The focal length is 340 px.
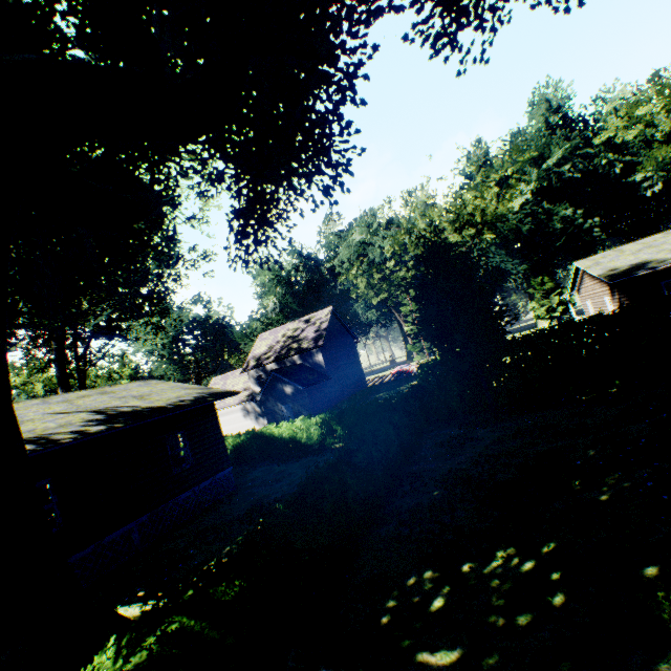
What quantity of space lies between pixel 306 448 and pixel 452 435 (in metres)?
8.77

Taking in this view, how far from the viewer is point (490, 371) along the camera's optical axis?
17297mm

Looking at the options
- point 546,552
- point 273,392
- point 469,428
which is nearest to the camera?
point 546,552

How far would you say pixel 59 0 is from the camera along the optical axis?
10180 millimetres

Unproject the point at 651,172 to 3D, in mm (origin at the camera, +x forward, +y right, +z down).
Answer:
(51094, 48140, -24828)

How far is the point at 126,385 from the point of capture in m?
18.0

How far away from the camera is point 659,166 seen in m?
52.7

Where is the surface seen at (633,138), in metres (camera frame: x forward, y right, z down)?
(55.84, 49.65, -32.72)

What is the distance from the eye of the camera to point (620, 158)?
55750mm

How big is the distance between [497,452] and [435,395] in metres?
5.74

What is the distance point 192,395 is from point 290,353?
21207 millimetres

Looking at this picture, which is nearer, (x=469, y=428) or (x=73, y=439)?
(x=73, y=439)

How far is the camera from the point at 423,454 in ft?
43.6

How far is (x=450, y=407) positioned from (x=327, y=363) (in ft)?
66.9

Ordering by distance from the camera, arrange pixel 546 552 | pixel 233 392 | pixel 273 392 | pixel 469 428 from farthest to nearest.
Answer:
pixel 273 392 > pixel 233 392 > pixel 469 428 > pixel 546 552

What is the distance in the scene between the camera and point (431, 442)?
47.3 feet

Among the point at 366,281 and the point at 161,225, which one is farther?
the point at 366,281

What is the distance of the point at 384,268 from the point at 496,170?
2627cm

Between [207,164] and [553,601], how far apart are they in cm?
1363

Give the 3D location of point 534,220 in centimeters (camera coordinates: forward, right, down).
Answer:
(5484, 3248, -1877)

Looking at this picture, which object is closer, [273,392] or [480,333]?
[480,333]

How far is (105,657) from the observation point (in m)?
4.03

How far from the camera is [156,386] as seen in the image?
17.8 m
